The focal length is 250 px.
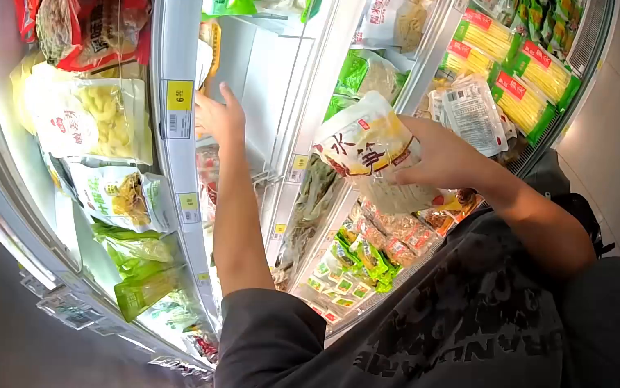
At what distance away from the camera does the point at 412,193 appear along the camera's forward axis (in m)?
0.333

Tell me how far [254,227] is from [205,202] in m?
0.230

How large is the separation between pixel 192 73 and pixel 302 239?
2.357 feet

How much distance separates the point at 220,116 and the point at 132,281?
38.1 cm

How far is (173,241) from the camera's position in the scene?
431 millimetres

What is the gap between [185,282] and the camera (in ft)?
1.937

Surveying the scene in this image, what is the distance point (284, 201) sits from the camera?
2.026 feet

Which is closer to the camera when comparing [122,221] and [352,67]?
[122,221]

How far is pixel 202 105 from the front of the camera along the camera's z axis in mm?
440

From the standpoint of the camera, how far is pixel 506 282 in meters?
0.209

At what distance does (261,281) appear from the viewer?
0.370m

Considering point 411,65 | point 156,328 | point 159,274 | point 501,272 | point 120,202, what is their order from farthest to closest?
point 156,328, point 411,65, point 159,274, point 120,202, point 501,272

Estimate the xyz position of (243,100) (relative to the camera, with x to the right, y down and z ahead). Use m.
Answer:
(-0.158, -0.224, 0.555)

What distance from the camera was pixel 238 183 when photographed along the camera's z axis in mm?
420

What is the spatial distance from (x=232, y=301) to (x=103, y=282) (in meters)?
0.594

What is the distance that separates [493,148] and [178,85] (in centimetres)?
72.1

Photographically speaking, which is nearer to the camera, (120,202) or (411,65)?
(120,202)

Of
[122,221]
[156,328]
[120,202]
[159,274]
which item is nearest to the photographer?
[120,202]

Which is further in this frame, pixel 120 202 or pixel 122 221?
pixel 122 221

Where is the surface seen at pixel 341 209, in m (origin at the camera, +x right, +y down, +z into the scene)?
(0.106, 0.052, 0.850)

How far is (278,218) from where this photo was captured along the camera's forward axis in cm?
66.4

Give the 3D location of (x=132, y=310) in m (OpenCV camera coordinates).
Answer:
(-0.409, 0.265, 0.424)

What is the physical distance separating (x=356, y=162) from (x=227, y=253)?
0.786 feet
